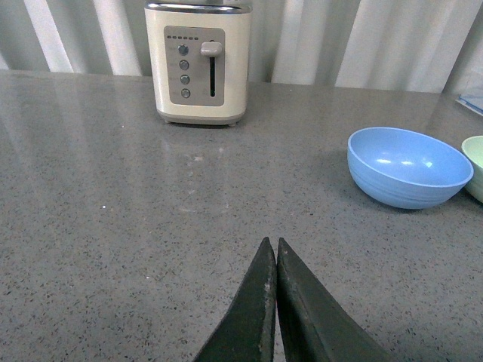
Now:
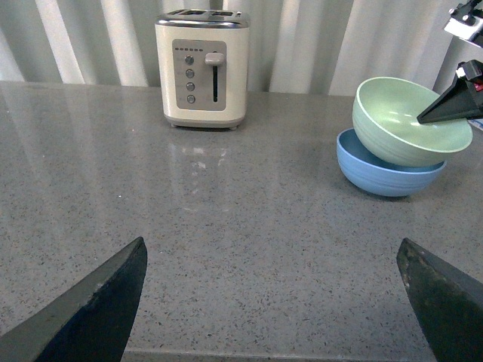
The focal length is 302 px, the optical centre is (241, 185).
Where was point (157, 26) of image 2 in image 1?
[147, 11]
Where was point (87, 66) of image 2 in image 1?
[75, 53]
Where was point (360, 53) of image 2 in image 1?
[370, 42]
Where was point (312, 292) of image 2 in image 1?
hidden
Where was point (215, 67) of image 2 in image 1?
[212, 58]
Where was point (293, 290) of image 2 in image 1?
hidden
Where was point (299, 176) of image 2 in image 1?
[304, 182]
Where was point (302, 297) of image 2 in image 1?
hidden
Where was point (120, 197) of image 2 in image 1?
[104, 207]
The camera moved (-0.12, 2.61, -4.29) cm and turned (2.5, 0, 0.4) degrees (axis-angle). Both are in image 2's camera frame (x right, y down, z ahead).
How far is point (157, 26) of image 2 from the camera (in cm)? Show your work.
Same point in image 1: (147, 11)
Lens distortion: small
Without the rotation = (147, 11) rotated by (-2.5, 0, -0.4) degrees = (148, 29)
Shift in x = 148 - 157 = -9 px, too small to triangulate
Depth by eye: about 46.4 cm
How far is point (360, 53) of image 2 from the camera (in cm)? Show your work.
Same point in image 1: (370, 42)
Lens distortion: small
Without the rotation = (370, 42) rotated by (-2.5, 0, -0.4) degrees = (367, 57)
Shift in x = 367 - 360 = 7 px, too small to triangulate
Depth by eye: about 72.8 cm
